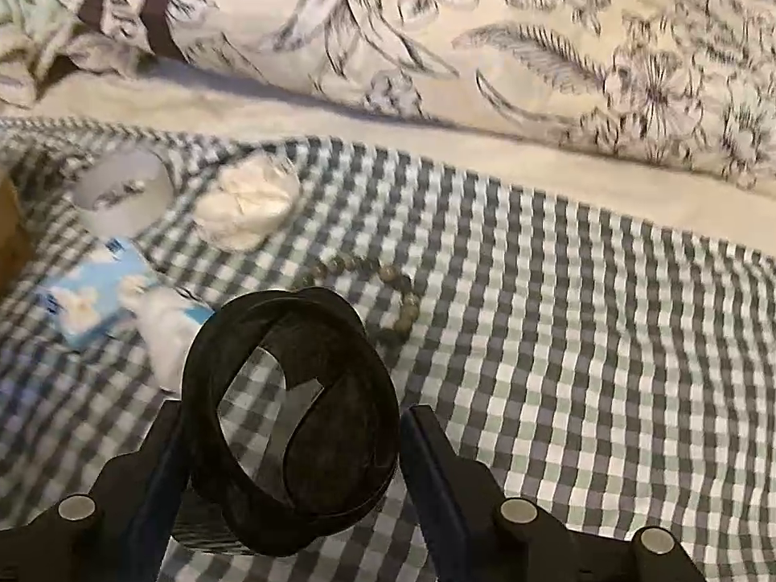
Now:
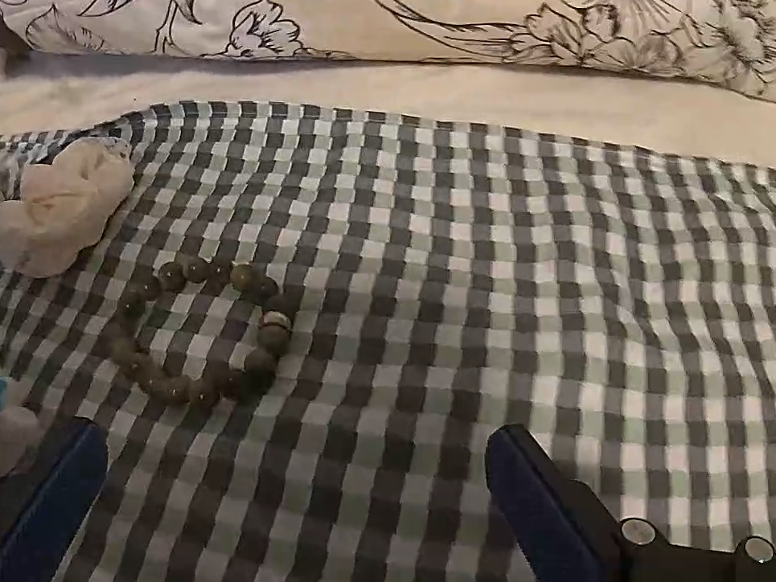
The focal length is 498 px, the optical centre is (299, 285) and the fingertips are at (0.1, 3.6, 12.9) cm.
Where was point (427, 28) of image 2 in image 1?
[511, 114]
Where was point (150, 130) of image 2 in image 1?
[303, 155]
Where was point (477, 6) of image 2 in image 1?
[549, 105]
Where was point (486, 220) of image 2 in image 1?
[539, 257]
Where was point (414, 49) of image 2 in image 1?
[498, 126]
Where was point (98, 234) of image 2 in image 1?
[276, 227]
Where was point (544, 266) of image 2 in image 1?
[573, 291]
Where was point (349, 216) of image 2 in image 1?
[454, 242]
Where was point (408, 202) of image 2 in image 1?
[491, 238]
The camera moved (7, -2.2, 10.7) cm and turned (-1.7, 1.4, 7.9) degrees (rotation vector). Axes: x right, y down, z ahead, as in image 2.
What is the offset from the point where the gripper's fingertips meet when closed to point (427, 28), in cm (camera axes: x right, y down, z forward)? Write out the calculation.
In image 1: (511, 114)
Lens distortion: too large to triangulate
Estimated depth ≈ 26.7 cm
Right of the camera ≈ 7.8 cm
Down from the camera ≈ -15.7 cm
From the fingertips = (right, down, depth) − fingertips = (7.8, -15.7, 26.7) − (0.1, 3.6, 12.9) = (7.7, -19.3, 13.8) cm
Would closing now pinch that exact spot? no
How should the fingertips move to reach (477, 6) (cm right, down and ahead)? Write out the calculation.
In image 1: (549, 105)
Lens distortion: significant, but it mostly cancels in the depth
Corrected for the turn = (549, 105) rotated by (1.7, -1.4, -7.9) degrees = (509, 58)
Shift in y = 58 − 6 = 52 px
Pixels from centre = 58 − 285 = -227 px
Depth = (focal length × move down − pixels from centre × move ahead) ÷ shift = (498 × (-2.2) − (-227) × 10.7) ÷ 52 = (-1095.6 − (-2428.9)) ÷ 52 = 1333.3 ÷ 52 = 25.6 cm
Right of the camera ≈ 10.9 cm
Down from the camera ≈ -17.1 cm
From the fingertips = (right, down, depth) − fingertips = (10.9, -17.1, 25.6) − (0.1, 3.6, 12.9) = (10.8, -20.7, 12.7) cm
Would closing now pinch that exact spot? no
